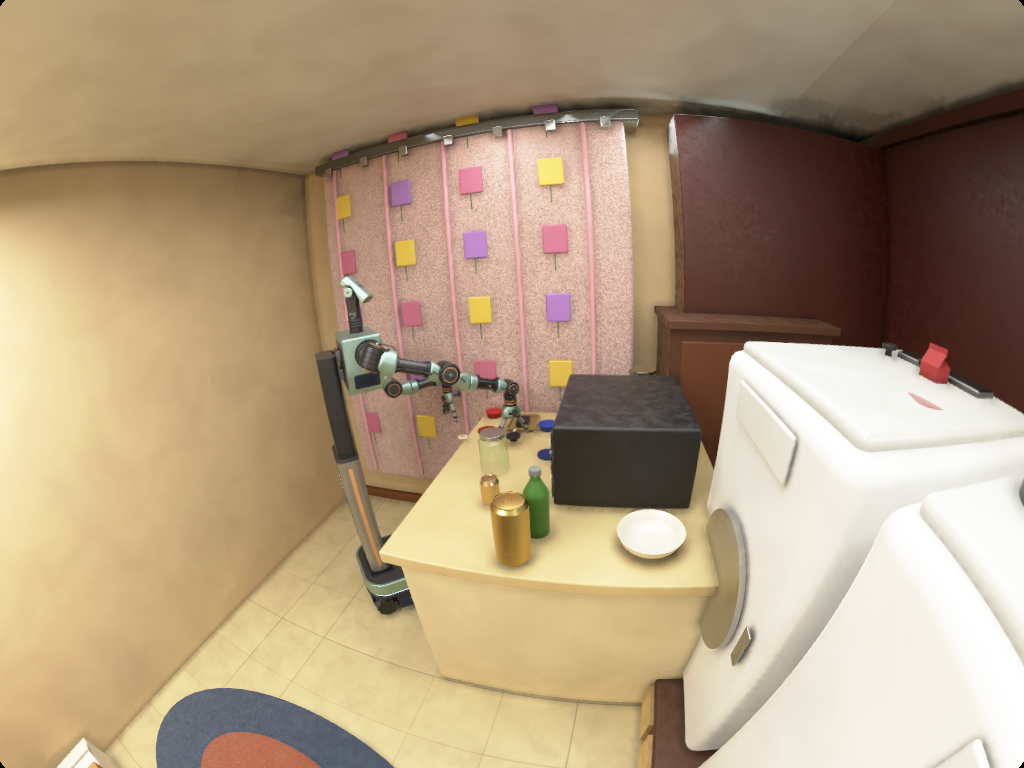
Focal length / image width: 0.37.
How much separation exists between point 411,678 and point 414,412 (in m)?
1.579

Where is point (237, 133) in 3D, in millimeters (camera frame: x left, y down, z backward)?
(1335, -1218, -1241)

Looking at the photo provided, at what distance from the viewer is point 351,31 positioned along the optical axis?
772 millimetres

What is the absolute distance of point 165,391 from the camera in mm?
1394

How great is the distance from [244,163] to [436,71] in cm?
140.0

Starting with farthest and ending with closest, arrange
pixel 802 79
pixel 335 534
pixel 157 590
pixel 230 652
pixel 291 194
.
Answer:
pixel 335 534 → pixel 291 194 → pixel 230 652 → pixel 157 590 → pixel 802 79

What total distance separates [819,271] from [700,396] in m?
0.967

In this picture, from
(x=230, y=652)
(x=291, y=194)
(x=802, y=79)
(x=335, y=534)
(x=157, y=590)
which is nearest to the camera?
(x=802, y=79)

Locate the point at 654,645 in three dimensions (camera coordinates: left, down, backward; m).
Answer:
(-0.495, 0.909, -1.053)

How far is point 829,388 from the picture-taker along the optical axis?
600 millimetres

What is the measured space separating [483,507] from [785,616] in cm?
105.5

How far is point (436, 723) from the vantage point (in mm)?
1184

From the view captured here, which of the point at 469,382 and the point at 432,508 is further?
the point at 469,382

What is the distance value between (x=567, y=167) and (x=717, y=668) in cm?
215.4

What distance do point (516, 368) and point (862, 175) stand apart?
2.310 metres

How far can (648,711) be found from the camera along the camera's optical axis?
102.4cm

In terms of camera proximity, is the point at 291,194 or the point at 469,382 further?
the point at 291,194

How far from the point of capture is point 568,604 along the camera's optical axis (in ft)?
3.478

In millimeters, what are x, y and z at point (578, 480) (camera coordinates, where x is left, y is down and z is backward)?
(-229, 333, -1281)

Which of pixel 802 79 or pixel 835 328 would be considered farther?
pixel 835 328

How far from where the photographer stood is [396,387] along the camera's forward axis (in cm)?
195.9

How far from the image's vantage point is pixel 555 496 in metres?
1.325

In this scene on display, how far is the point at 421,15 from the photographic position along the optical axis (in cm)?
76.7
